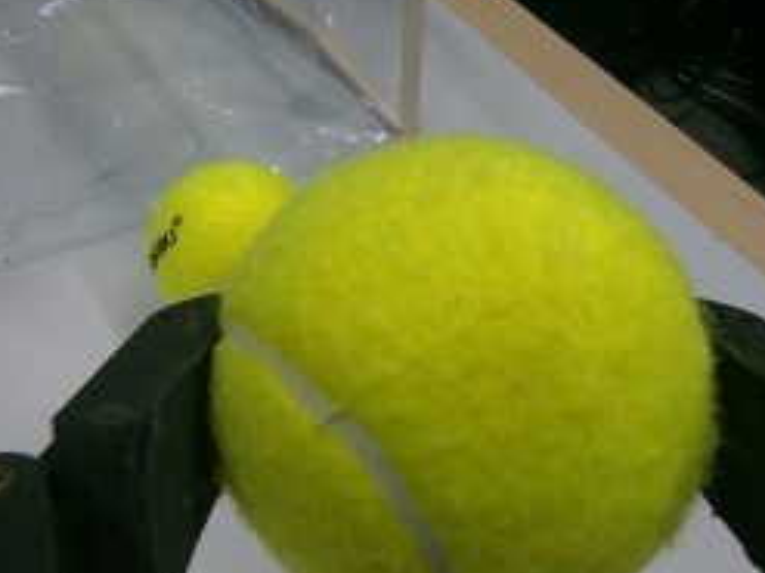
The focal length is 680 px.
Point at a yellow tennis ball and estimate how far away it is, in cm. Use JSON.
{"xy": [221, 199], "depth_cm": 23.3}
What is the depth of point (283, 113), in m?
0.371
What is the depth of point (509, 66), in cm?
44.4
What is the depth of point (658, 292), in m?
0.075
